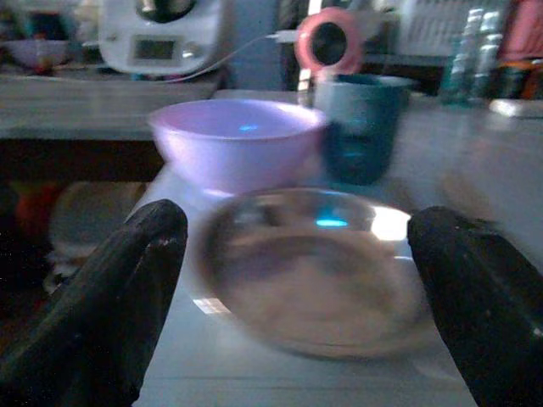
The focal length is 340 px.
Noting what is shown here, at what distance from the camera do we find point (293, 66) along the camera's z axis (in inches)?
37.92

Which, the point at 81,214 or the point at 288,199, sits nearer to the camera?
the point at 288,199

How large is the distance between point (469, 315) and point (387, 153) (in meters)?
0.238

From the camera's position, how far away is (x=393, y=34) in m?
0.747

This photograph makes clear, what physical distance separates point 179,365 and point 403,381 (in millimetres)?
93

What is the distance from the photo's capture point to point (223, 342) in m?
0.153

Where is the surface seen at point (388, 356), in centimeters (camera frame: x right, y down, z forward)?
(5.2, 7.0, 15.0)

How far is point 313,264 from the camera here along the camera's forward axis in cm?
20.8

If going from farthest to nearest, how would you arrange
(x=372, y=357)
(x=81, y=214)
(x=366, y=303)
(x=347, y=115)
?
(x=81, y=214) → (x=347, y=115) → (x=366, y=303) → (x=372, y=357)

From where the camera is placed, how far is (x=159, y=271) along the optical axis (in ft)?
0.256

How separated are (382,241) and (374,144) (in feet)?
0.315

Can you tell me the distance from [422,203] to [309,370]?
0.640 ft

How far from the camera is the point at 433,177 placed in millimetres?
342

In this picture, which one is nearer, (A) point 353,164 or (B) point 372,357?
(B) point 372,357

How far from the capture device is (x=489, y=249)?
0.229ft

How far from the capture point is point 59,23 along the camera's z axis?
3.140ft

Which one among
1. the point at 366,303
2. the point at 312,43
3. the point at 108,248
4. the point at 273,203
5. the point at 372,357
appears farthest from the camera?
the point at 312,43

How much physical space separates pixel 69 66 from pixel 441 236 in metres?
1.071

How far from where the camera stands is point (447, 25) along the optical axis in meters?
0.717

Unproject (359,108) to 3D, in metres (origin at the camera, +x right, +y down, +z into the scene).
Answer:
(0.071, -0.073, 0.273)

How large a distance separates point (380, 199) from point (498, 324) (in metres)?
0.237

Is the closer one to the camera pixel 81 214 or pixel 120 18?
pixel 120 18

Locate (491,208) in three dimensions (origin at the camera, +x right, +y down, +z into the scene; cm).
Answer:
(18.7, 0.8, 28.8)
